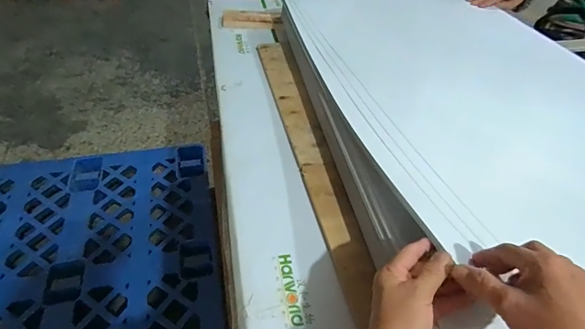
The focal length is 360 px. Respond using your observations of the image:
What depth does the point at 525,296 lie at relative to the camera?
0.28 m

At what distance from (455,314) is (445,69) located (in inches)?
24.86

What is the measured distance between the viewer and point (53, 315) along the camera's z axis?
1.07 meters

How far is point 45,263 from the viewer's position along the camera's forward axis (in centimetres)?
117.4

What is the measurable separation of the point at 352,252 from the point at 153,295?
2.872ft

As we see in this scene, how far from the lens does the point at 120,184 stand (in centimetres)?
140.9

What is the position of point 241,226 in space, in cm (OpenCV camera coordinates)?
(-7.3, 8.9, 51.3)

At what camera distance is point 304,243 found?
51.3 centimetres

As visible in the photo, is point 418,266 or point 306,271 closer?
point 418,266

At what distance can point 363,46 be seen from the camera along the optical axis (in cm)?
79.9

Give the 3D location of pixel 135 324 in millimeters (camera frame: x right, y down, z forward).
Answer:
(-471, 482, 1075)

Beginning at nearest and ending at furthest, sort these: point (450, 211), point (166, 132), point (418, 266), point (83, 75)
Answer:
point (418, 266), point (450, 211), point (166, 132), point (83, 75)

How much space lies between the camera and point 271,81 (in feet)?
2.55

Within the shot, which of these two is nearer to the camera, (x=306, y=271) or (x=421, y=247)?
(x=421, y=247)

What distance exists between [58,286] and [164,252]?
32.7cm

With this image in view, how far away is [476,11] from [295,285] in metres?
0.82

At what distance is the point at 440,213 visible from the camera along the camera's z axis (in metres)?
0.43

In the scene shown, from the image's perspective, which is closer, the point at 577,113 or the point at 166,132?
the point at 577,113

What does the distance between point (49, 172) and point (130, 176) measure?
1.041 feet

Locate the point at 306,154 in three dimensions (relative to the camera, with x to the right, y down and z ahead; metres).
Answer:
(0.024, -0.018, 0.626)

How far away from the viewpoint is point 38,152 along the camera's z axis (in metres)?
1.64

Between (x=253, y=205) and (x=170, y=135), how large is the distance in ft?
4.57

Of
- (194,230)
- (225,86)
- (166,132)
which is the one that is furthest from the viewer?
(166,132)
